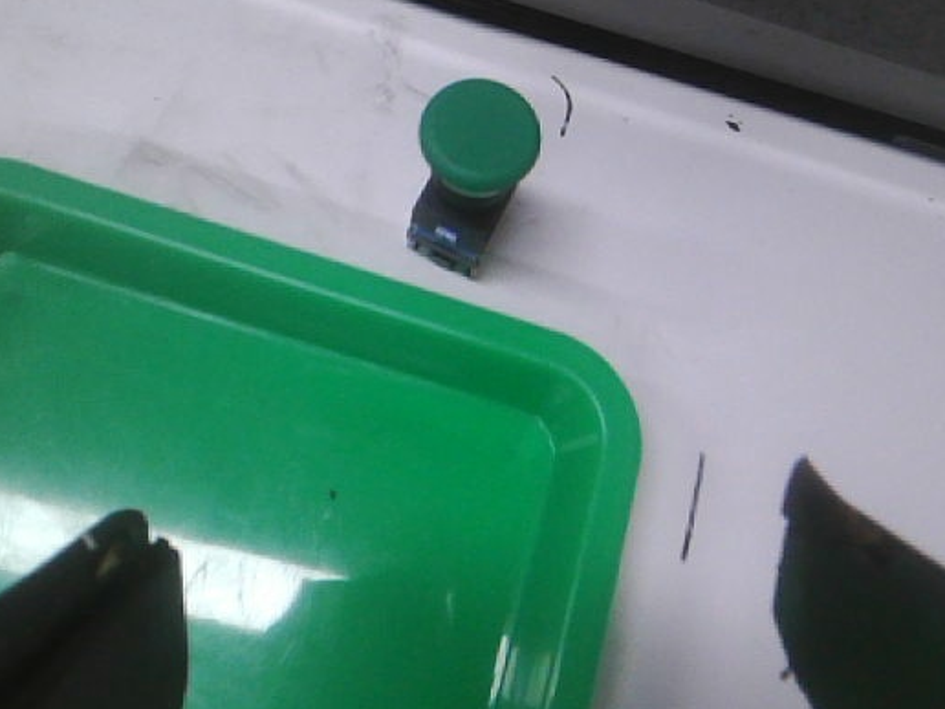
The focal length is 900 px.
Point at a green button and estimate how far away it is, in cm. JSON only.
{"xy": [480, 125], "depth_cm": 27.4}
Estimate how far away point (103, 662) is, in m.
0.10
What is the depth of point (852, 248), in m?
0.36
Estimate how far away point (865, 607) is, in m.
0.09
